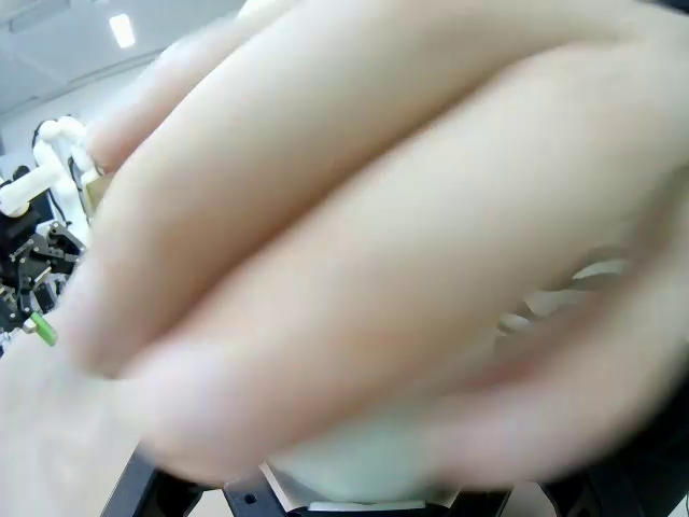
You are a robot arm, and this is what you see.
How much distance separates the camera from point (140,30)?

3.64 m

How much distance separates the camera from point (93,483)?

0.25 m

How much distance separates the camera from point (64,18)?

2.30 m

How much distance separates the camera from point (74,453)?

0.28 m

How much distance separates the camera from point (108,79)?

4.62 m

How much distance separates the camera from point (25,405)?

0.36 m

